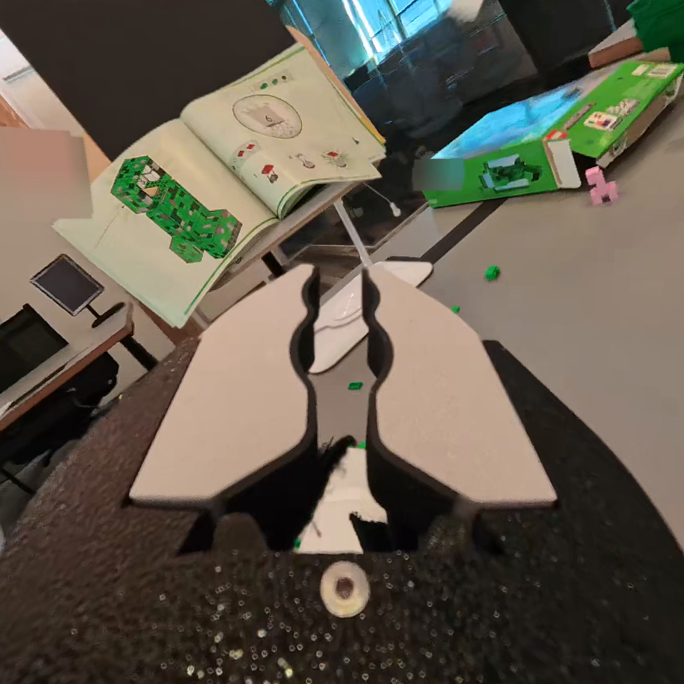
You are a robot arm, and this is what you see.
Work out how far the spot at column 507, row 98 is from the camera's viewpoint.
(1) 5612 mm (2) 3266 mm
2
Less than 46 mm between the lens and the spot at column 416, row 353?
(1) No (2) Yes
1
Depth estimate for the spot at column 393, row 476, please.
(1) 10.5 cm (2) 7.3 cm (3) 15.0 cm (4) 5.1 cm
2
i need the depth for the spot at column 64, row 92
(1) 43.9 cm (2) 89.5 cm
1
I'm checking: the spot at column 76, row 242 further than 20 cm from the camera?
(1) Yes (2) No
1
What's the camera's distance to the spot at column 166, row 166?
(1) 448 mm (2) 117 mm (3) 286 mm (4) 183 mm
1
